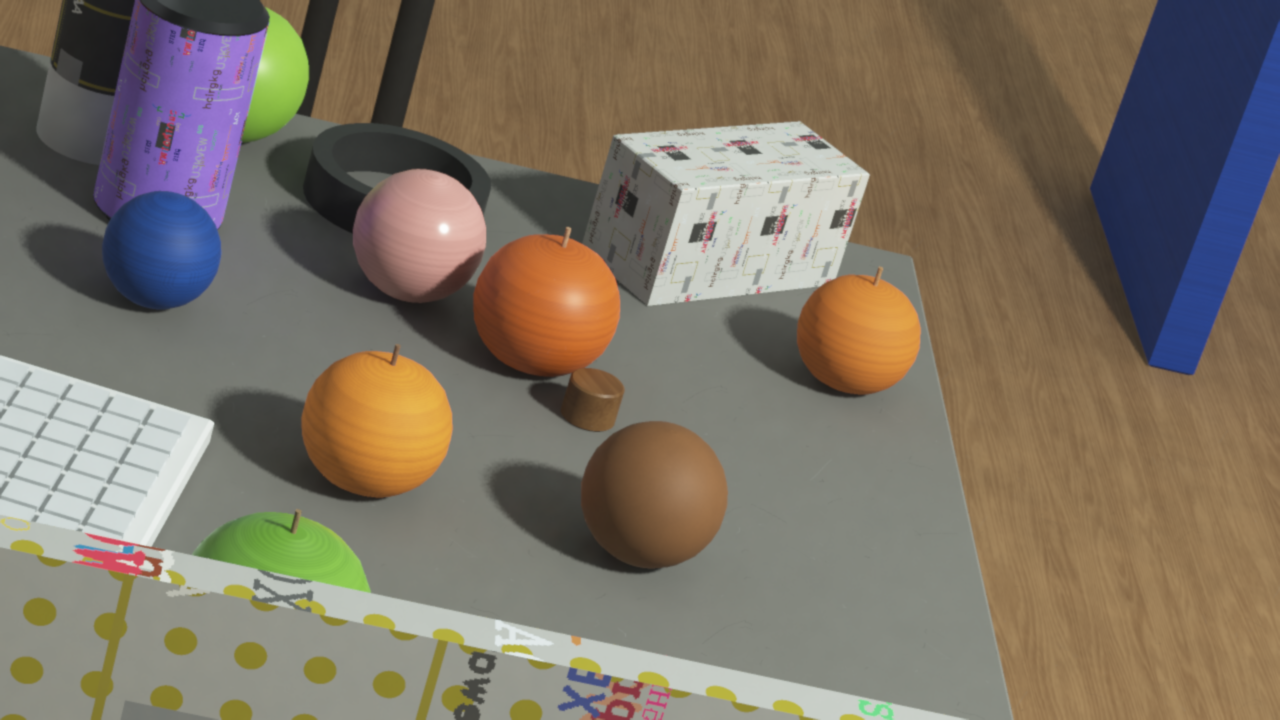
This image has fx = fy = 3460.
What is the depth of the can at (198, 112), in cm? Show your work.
True span: about 6.5 cm
Edges: (115, 95), (245, 123)
Span in the image = sqrt((245 - 115)^2 + (123 - 95)^2) = 133 px
Distance from the camera = focal length * true span / span in the image = 3460 * 6.5 / 133 = 169.1 cm
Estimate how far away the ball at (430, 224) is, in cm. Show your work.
True span: about 6.6 cm
Edges: (372, 282), (466, 189)
Span in the image = sqrt((466 - 372)^2 + (282 - 189)^2) = 132 px
Distance from the camera = focal length * true span / span in the image = 3460 * 6.6 / 132 = 173.0 cm
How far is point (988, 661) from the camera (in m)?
1.583
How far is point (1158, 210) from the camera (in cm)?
350.1
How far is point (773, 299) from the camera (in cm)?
185.8
